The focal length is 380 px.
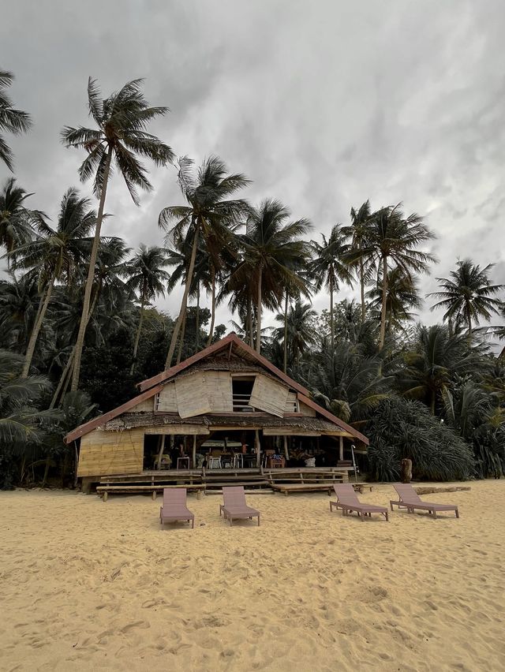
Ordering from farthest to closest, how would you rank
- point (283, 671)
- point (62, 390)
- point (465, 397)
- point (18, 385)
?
1. point (62, 390)
2. point (465, 397)
3. point (18, 385)
4. point (283, 671)

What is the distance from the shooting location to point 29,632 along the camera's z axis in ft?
13.0

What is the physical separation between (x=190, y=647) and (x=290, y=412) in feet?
40.4

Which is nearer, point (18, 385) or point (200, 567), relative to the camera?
point (200, 567)

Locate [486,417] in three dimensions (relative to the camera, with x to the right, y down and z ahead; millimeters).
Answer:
(12706, 4435, 20531)

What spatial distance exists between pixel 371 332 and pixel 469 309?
13.8 meters

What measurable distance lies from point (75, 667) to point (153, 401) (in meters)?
11.1

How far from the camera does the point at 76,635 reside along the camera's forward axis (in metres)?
3.92

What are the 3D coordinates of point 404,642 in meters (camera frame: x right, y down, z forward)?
(1.55, 3.13, 3.86)

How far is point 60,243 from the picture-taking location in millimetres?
19406

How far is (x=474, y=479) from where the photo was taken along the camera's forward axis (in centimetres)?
1911

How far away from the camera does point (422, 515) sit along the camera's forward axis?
10.0 meters

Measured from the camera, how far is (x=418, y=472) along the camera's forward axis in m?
17.8

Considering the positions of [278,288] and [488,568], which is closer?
[488,568]

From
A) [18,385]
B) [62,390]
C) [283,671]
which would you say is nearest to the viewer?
[283,671]

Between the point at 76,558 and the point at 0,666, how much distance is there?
2.76 metres

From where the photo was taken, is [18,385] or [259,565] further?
[18,385]

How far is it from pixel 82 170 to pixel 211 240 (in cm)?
712

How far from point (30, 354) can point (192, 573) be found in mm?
15801

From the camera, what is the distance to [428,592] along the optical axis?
4945 mm

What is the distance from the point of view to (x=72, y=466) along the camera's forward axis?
15.6 metres

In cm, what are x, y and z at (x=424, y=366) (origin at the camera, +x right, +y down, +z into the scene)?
(1038, 184, 2286)

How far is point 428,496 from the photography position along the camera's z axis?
13562mm
